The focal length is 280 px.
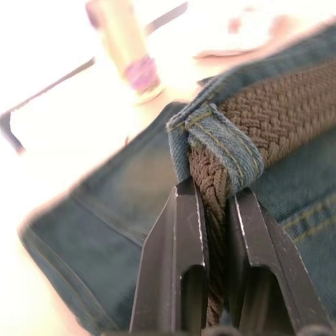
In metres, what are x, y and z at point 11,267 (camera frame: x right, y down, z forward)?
(-0.149, 0.095, 0.271)

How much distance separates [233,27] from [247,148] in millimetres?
456

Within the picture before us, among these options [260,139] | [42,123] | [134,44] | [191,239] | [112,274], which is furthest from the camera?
[42,123]

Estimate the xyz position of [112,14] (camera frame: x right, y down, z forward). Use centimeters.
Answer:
(-7.2, -19.9, 36.0)

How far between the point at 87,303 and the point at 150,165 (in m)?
0.154

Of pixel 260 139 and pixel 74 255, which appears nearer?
pixel 260 139

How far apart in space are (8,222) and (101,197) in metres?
0.116

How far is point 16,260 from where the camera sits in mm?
275

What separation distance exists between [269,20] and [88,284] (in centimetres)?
51.2

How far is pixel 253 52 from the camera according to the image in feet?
1.495

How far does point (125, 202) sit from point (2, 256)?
0.437 feet

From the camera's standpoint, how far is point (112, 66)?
40.7 centimetres

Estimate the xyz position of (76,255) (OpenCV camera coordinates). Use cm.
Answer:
(-8.2, 7.9, 25.1)

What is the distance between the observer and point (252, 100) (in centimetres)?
10.0

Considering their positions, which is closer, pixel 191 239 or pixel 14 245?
pixel 191 239

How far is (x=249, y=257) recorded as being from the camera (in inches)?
2.32

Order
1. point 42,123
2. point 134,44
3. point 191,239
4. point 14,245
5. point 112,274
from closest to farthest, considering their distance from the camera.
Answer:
1. point 191,239
2. point 112,274
3. point 14,245
4. point 134,44
5. point 42,123

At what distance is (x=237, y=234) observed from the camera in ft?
0.210

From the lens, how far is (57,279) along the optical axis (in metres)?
0.238

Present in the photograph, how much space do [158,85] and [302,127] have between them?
1.201 feet

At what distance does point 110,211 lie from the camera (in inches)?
11.07

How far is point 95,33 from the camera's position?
0.379m

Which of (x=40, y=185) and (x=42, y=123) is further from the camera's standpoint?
(x=42, y=123)
